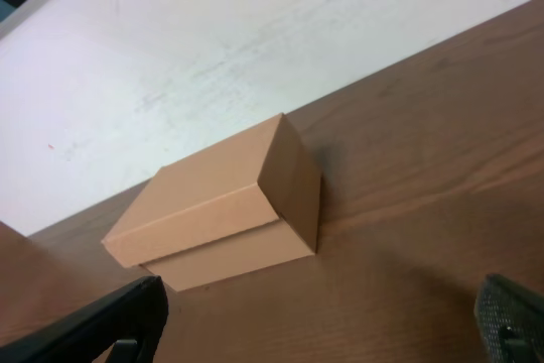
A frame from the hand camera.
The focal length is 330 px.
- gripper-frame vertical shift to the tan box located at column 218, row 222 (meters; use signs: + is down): 0.086
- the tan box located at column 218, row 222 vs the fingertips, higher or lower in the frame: higher
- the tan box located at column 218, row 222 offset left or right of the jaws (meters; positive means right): -0.093
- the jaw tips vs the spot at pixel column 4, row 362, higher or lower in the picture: higher
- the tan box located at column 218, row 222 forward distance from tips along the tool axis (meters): 0.180
